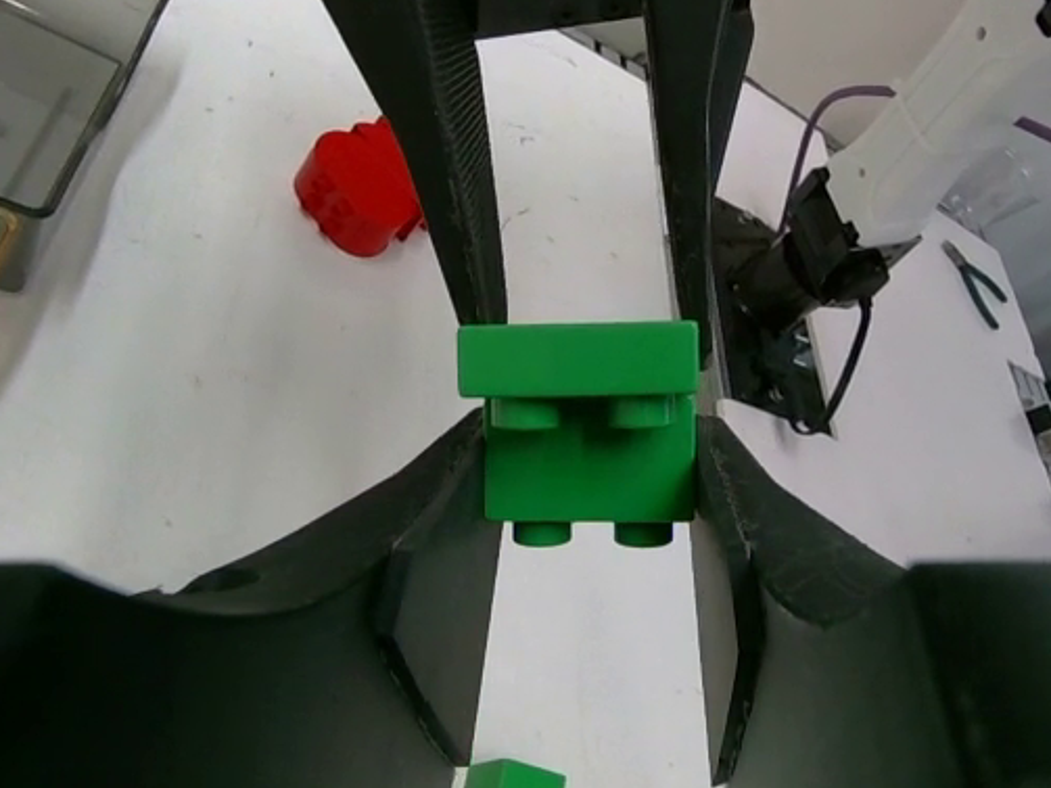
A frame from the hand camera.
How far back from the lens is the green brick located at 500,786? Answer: Approximately 335 mm
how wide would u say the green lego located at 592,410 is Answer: Approximately 31 mm
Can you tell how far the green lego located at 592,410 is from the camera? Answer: Approximately 121 mm
